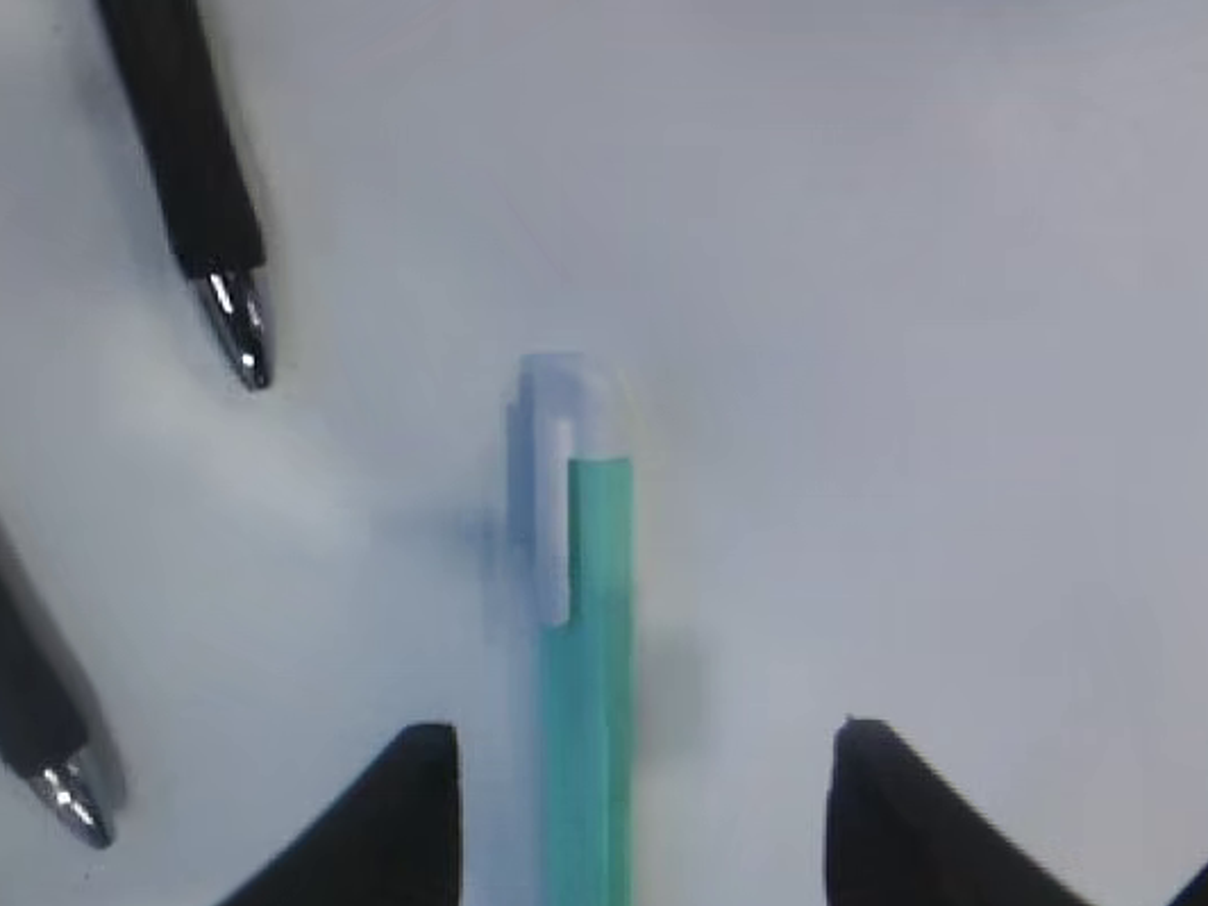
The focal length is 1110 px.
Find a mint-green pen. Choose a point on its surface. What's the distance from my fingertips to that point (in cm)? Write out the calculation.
Where the fingertips would meet: pixel (646, 801), depth ~ 12.0 cm
Mint-green pen: pixel (582, 475), depth ~ 15.0 cm
Ahead = object depth - fingertip depth = 15.0 - 12.0 = 3.0 cm
Right of the fingertips ~ -0.8 cm
Down from the fingertips ~ -3.6 cm
Distance = sqrt(ahead**2 + right**2 + down**2) = sqrt(3.0**2 + (-0.8)**2 + (-3.6)**2) = 4.8 cm
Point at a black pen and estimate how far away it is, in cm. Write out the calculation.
Pixel: (157, 35)
Opposite edges: (159, 201), (241, 176)
Apparent span = sqrt((241 - 159)**2 + (201 - 176)**2) = 86 px
True span ~ 1.1 cm
Depth = focal length * true span / apparent span = 1110 * 1.1 / 86 = 14.2 cm
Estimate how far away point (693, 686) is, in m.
0.173
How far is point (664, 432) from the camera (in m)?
0.161
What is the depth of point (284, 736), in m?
0.173
